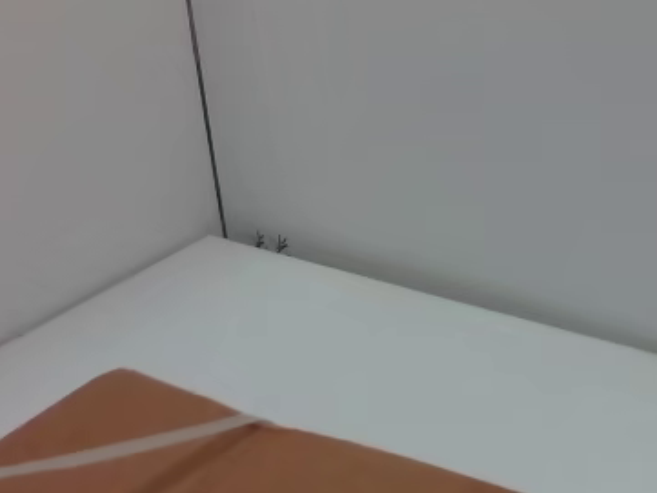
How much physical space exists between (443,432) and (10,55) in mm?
374

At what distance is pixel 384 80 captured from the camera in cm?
73.8

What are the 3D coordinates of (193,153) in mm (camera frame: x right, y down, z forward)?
(-109, -75, 889)

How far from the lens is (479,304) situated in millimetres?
768

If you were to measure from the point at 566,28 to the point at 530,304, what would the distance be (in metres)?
0.189

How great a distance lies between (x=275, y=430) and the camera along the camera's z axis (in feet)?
2.118

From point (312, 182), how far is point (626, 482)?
1.167ft

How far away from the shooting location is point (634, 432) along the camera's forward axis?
1.970ft

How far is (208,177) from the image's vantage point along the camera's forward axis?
910 millimetres

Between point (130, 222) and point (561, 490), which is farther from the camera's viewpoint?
point (130, 222)

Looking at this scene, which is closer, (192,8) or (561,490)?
(561,490)

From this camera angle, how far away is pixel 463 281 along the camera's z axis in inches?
30.09

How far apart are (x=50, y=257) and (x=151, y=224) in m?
0.102

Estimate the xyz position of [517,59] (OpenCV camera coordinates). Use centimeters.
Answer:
(11.0, -10.9, 66.0)

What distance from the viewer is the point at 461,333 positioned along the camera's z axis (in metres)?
0.726

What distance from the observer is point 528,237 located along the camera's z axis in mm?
709

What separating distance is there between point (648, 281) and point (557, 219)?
0.215ft

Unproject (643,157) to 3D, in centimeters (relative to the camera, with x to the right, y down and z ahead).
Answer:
(17.4, -4.9, 63.2)

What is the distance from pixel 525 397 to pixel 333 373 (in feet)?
0.400

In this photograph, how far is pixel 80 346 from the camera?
771mm

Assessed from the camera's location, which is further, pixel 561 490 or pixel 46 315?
pixel 46 315
